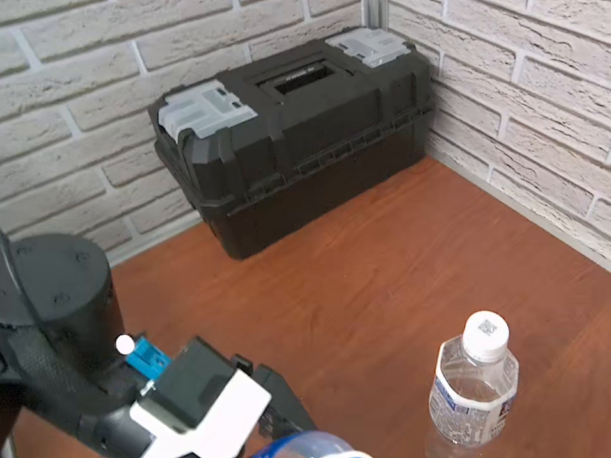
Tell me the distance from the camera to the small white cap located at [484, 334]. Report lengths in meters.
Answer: 0.273 meters
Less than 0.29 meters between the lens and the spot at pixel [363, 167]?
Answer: no
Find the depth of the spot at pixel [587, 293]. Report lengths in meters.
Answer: 0.530 meters
